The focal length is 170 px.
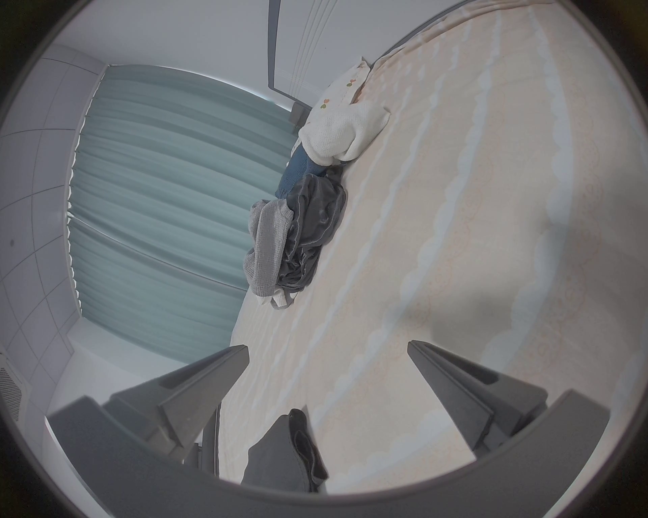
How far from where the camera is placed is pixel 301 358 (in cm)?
23.0

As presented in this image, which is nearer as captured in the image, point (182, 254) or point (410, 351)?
point (410, 351)

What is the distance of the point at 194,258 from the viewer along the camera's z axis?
4.796 feet

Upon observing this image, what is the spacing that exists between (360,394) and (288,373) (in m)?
0.166

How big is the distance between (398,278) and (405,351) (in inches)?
2.31

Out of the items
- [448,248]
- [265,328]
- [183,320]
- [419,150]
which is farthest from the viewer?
[183,320]

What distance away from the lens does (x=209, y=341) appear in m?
1.882

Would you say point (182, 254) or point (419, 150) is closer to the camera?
point (419, 150)

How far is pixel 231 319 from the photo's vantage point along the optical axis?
184.6cm

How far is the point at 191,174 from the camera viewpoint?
116.5 cm

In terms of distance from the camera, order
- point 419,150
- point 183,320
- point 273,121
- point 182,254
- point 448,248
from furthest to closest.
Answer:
1. point 183,320
2. point 182,254
3. point 273,121
4. point 419,150
5. point 448,248

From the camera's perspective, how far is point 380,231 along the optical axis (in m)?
0.181

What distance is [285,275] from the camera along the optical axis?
0.294 meters

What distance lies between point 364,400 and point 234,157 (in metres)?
1.654

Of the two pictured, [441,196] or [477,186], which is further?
[441,196]

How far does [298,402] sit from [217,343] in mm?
2373

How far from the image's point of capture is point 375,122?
0.244 metres

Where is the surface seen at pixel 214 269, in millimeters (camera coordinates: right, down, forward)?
(-1085, 103, 1566)

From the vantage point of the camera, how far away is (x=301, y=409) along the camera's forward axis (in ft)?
0.606

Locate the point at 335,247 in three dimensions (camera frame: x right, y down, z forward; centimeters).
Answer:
(1.8, -1.8, 25.9)

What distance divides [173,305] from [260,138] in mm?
1937

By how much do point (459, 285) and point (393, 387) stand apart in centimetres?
8.4

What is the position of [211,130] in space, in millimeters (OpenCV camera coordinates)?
(-909, -1053, 1068)
